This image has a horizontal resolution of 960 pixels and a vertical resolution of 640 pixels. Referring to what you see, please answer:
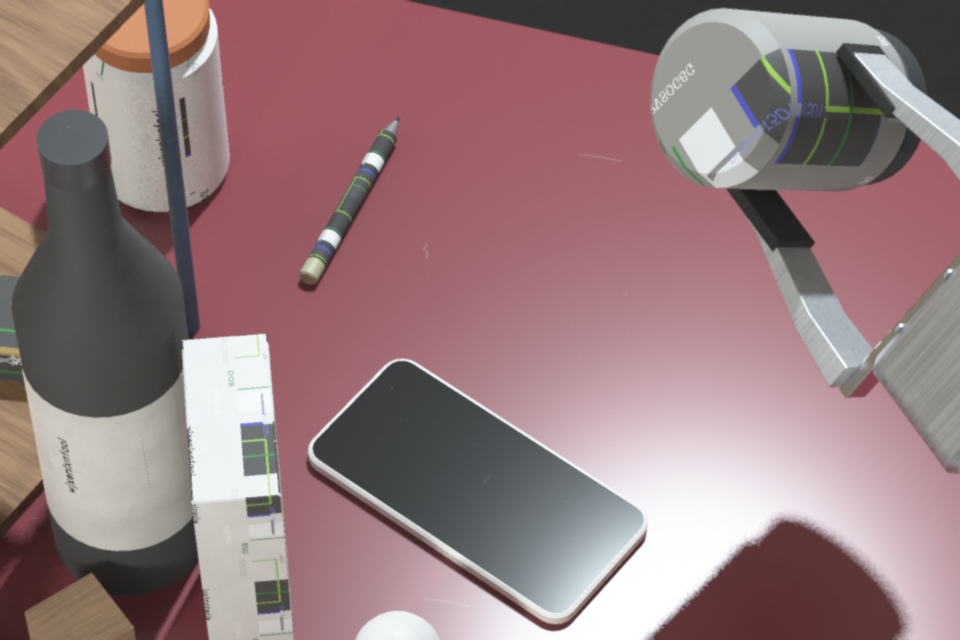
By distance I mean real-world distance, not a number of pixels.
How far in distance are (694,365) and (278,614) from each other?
29.1 centimetres

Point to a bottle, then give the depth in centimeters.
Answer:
[105,374], 155.8 centimeters

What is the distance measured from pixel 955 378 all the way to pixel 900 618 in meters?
0.240

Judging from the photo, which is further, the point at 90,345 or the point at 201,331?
the point at 201,331

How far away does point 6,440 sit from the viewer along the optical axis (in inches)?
68.77

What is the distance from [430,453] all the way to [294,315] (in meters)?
0.114

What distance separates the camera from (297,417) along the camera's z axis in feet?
5.792

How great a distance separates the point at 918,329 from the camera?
149.9 cm

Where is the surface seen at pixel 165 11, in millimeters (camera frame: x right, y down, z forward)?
(-155, -152, 1756)

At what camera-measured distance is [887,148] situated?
1561 mm

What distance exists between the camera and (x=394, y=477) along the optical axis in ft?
5.690

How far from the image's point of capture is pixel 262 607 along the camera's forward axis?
62.80 inches

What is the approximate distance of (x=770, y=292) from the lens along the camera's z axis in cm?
181.0

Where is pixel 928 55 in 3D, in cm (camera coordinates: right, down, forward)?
(26.5, -15.7, 210.5)

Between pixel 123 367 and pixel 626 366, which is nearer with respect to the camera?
pixel 123 367

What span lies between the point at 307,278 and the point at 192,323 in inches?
2.53

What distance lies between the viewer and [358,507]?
1734 millimetres

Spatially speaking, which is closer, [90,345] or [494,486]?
[90,345]

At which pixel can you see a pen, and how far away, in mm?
(349, 204), 1832 mm
